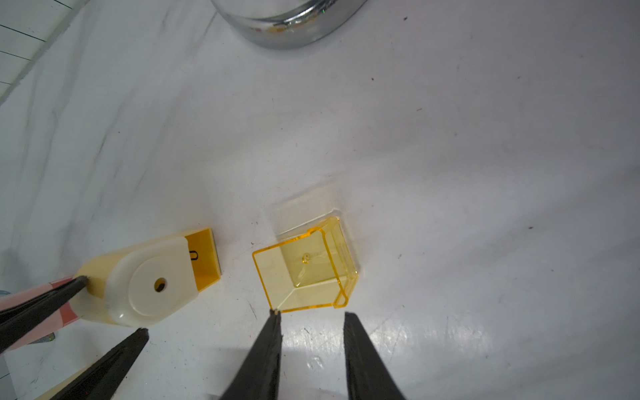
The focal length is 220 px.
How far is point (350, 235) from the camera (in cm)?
16.1
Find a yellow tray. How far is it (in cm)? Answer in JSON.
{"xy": [305, 274], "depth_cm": 17.8}
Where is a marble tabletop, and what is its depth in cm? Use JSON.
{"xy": [450, 173], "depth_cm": 13.4}
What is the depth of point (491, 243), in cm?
13.1
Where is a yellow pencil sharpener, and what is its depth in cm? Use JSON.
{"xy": [152, 280], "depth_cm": 14.4}
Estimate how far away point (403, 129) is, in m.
0.141
